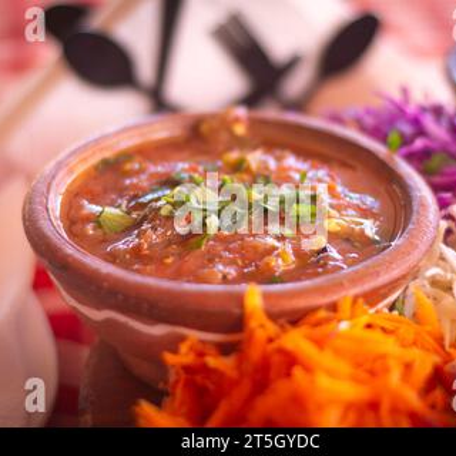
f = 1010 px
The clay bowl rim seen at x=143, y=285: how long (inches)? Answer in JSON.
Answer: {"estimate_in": 4.7}
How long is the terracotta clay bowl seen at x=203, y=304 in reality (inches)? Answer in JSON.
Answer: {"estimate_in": 4.4}
